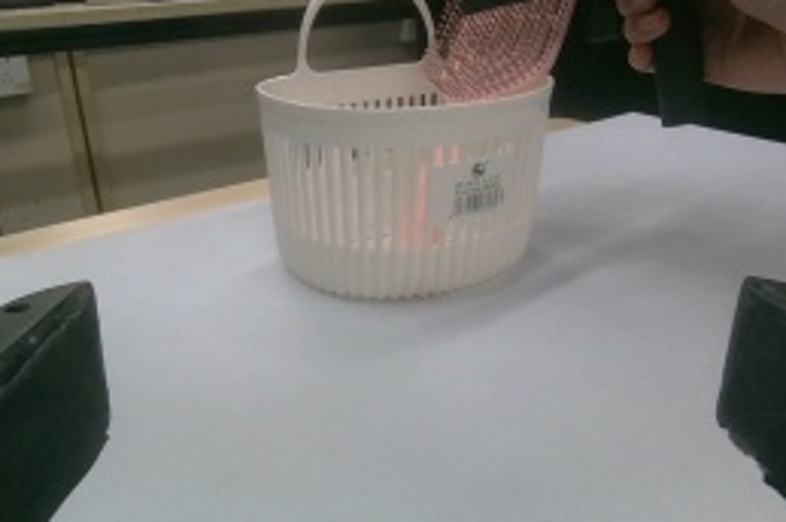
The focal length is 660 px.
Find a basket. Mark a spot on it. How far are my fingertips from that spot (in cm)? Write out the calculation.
Where the fingertips would meet: at (403, 307), depth ≈ 11.4 cm
Basket: at (402, 171), depth ≈ 30.3 cm
Forward = object depth - fingertip depth = 30.3 - 11.4 = 18.9 cm
Right of the fingertips ≈ 1.5 cm
Down from the fingertips ≈ -5.0 cm
Distance = √(forward² + right² + down²) = √(18.9² + 1.5² + (-5.0)²) = 19.6 cm
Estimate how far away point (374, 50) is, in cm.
173.1
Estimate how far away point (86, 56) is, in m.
1.38
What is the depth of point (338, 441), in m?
0.25
